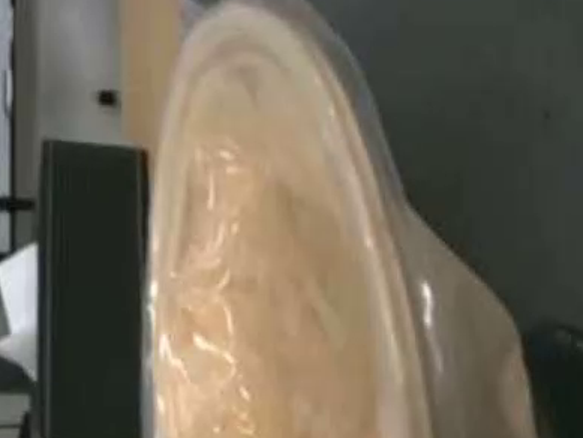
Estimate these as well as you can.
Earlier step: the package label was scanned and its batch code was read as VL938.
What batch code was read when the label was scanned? The batch code was VL938.
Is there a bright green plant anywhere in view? No, there isn't.
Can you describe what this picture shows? A rounded, beige item in shiny clear plastic fills much of the view, with a dark upright block to its left and a dark grey surface behind it.
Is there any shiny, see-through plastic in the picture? Yes, there is.
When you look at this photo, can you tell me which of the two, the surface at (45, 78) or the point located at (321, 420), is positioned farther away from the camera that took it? surface at (45, 78)
